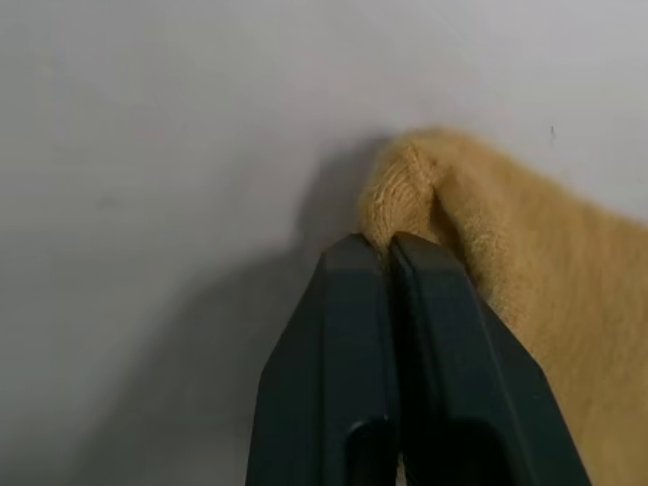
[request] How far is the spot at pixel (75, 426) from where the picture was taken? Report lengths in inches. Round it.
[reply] Around 3in.
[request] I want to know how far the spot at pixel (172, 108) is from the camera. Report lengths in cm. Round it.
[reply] Roughly 11cm.
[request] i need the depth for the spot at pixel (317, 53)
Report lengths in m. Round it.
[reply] Roughly 0.13m.
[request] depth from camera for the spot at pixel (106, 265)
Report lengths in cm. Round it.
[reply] Close to 9cm.
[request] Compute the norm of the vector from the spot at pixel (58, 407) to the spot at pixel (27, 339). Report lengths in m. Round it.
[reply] roughly 0.01m
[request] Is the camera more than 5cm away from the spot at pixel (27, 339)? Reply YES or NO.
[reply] YES
